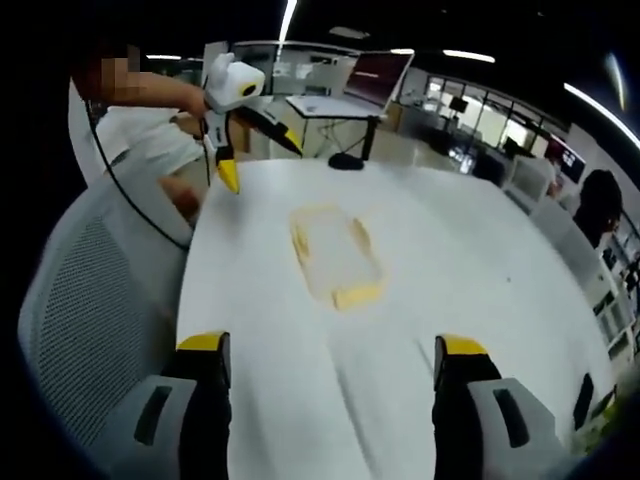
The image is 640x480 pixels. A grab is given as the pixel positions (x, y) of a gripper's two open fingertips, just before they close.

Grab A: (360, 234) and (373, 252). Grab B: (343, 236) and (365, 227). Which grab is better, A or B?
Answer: B

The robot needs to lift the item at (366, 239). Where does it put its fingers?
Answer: [[351, 223], [368, 249]]

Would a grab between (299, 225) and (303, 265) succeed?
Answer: Yes

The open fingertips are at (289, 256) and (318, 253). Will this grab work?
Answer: Yes

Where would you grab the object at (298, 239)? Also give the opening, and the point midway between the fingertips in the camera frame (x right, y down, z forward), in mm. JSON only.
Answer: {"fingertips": [[297, 225], [302, 267]], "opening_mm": 88, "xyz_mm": [-42, 2, 311]}

